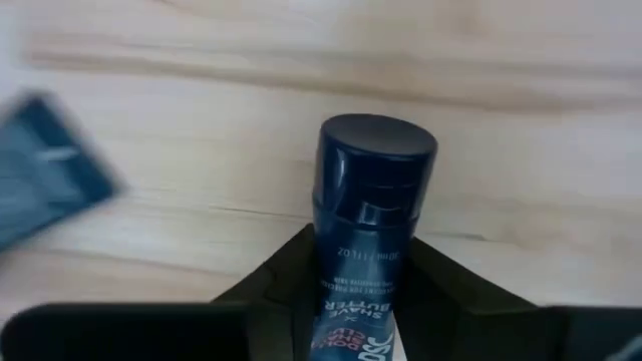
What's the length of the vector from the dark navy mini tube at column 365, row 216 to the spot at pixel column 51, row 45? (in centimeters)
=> 13.1 centimeters.
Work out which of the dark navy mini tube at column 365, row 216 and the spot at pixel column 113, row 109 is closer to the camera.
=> The dark navy mini tube at column 365, row 216.
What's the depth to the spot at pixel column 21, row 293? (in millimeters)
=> 164 millimeters.
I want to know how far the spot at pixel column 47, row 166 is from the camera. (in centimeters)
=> 13.0 centimeters.
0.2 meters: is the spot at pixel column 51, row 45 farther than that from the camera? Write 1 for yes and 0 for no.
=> 0
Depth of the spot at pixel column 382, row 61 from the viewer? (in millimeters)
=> 103 millimeters.
